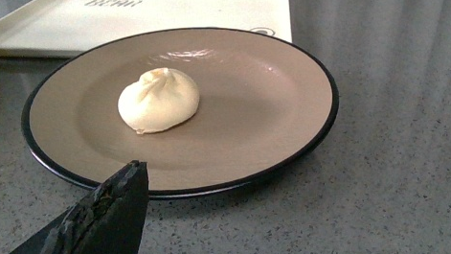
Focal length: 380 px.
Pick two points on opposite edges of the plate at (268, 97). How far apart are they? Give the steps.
True size ≈ 21.0 cm
Edges: (23, 129), (337, 97)
Size in pixels = √((337 - 23)² + (129 - 97)²) = 316 px
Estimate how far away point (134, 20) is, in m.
0.545
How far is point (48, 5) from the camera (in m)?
0.588
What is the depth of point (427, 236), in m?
0.235
